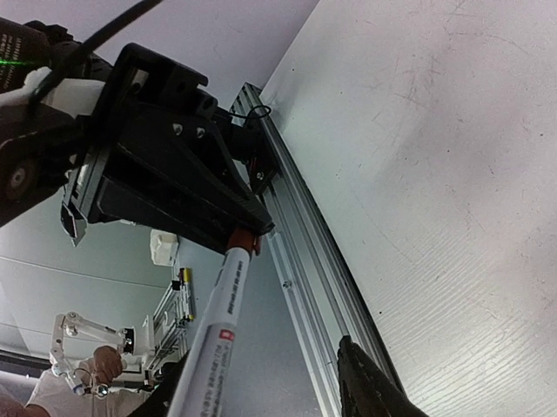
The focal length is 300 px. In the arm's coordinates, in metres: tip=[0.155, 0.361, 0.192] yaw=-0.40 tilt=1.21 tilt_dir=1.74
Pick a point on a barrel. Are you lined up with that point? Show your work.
Barrel: pixel (218, 321)
Where the gripper would land, going straight down: (471, 329)
Offset right in the image ≈ 0.008 m (measured parallel to the ground, though from here the point appears left of the landing spot)
Offset up in the image ≈ 0.012 m
Image right, in the arm's axes = (cos(yaw), sin(yaw)) = (cos(-0.40), sin(-0.40)) = (0.921, -0.389)
Image up, in the arm's axes = (-sin(yaw), cos(yaw)) = (0.389, 0.921)
Move = offset right · image right + offset up · image up = 0.008 · (0.921, -0.389) + 0.012 · (0.389, 0.921) = (0.012, 0.008) m
Target = tip + move = (0.155, 0.361) + (0.012, 0.008) = (0.167, 0.369) m
Distance to move = √(0.012² + 0.008²) = 0.014 m
Lined up (within 0.02 m)? 0.014 < 0.02, so yes
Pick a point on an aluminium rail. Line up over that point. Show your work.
Aluminium rail: pixel (305, 261)
Where the gripper would land, going straight down: (471, 329)
Offset right in the image ≈ -0.196 m
Offset up in the image ≈ 0.110 m
Image right, in the arm's axes = (cos(yaw), sin(yaw)) = (cos(-0.40), sin(-0.40)) = (0.921, -0.389)
Image up, in the arm's axes = (-sin(yaw), cos(yaw)) = (0.389, 0.921)
Move = offset right · image right + offset up · image up = -0.196 · (0.921, -0.389) + 0.110 · (0.389, 0.921) = (-0.138, 0.178) m
Target = tip + move = (0.155, 0.361) + (-0.138, 0.178) = (0.017, 0.539) m
Distance to move = √((-0.138)² + 0.178²) = 0.225 m
Lined up before the move (within 0.02 m)? 0.225 ≥ 0.02, so no
